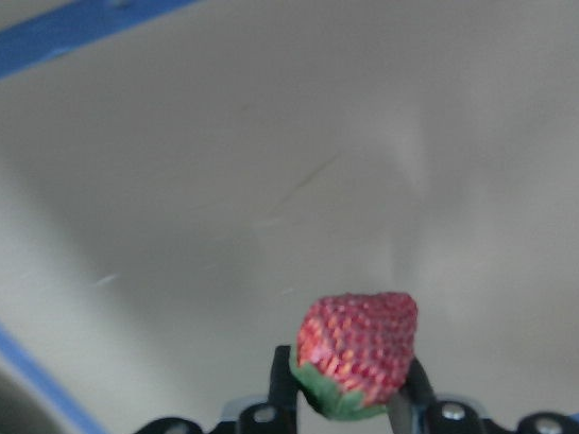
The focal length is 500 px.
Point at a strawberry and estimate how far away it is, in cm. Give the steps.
Position in the image: (354, 352)
Edge pixels: (353, 295), (353, 419)
Size in the image = 419 - 295 = 124 px
True size: about 3.2 cm
Depth = focal length * true size / size in the image = 500 * 3.2 / 124 = 12.9 cm
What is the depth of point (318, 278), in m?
0.185
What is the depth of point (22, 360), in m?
0.192
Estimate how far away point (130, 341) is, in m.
0.192
